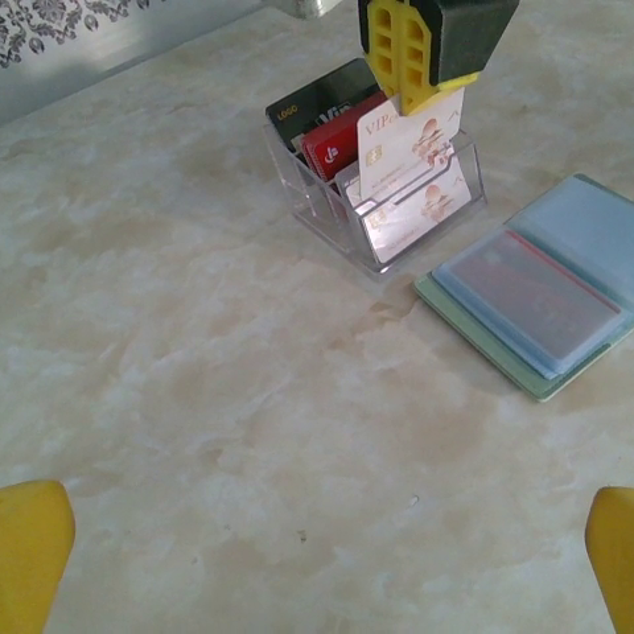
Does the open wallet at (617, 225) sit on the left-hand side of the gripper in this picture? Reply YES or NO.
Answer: NO
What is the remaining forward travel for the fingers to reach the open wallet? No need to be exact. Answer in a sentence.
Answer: Only counting the approach direction, the open wallet is forward of the fingertip plane by 25 cm.
